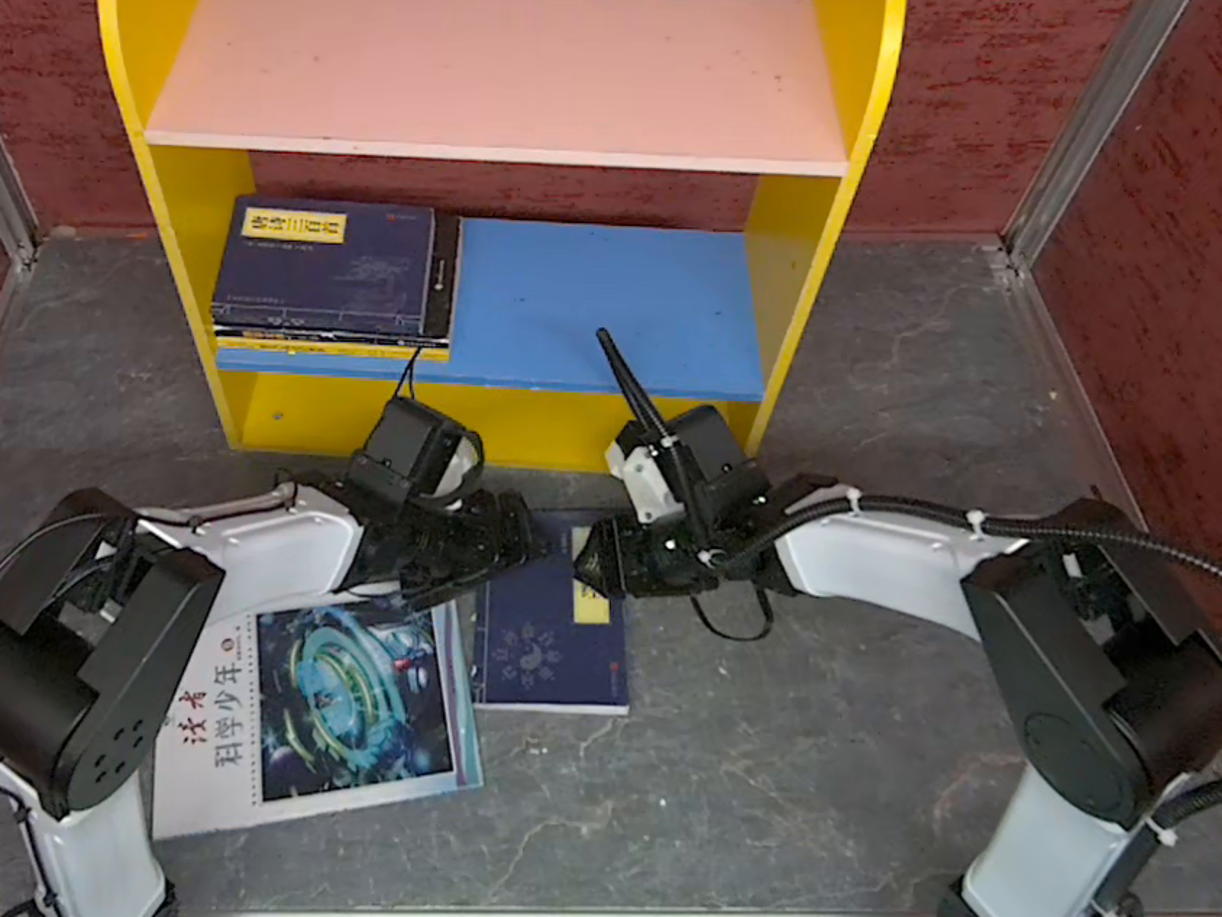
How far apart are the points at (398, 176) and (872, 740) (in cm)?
74.0
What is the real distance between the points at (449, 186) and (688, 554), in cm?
56.7
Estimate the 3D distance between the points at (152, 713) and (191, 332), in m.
0.449
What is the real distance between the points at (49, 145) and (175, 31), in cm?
43.4
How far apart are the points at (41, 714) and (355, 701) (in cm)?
43.6
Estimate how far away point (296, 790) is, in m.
0.836
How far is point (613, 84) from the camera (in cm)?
77.8
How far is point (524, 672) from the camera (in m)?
0.895
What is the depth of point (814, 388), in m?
1.110
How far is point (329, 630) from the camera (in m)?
0.924
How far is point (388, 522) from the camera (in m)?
0.722
